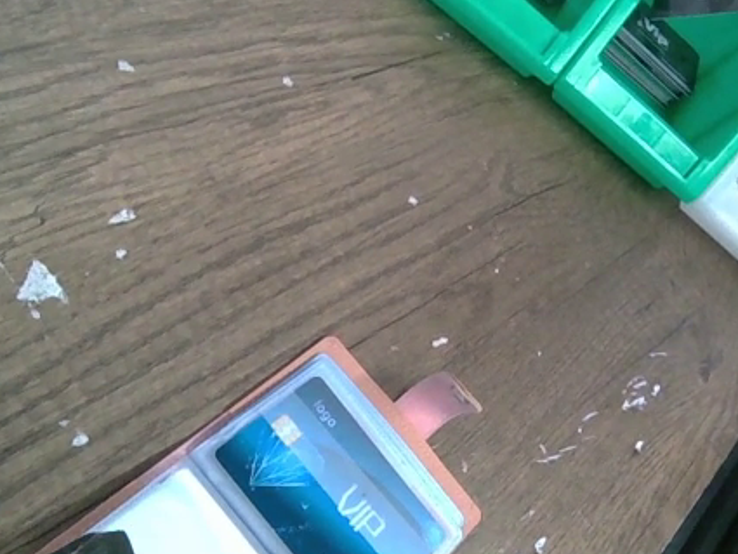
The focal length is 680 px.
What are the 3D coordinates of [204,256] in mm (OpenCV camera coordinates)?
(-67, -8, 292)

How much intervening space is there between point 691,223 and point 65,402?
0.409 m

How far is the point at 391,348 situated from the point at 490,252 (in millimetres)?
89

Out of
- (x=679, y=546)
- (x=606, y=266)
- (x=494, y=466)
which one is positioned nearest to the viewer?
(x=494, y=466)

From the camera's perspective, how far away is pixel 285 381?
0.275m

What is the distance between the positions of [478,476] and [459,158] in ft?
0.585

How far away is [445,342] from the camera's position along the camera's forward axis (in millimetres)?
326

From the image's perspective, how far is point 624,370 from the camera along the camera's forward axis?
37.2cm

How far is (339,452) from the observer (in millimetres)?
267

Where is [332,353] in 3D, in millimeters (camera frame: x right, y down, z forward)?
(-15, 33, 294)

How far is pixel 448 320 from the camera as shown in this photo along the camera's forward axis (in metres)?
0.333

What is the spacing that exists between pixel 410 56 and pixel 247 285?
18.8cm

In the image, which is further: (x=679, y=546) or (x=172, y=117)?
(x=679, y=546)

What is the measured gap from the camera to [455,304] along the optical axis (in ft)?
1.112

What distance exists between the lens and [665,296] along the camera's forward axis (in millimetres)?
417

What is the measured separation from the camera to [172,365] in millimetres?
266

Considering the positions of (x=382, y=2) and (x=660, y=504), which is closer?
(x=660, y=504)

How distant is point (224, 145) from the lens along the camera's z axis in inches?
12.62

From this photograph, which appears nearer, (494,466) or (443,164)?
(494,466)

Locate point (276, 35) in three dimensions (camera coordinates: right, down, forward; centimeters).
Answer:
(-4.6, -12.3, 36.4)

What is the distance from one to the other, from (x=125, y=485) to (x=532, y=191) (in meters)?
0.271

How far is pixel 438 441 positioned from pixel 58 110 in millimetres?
210

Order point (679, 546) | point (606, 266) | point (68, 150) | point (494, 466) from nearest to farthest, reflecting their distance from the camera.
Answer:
point (68, 150) → point (494, 466) → point (679, 546) → point (606, 266)
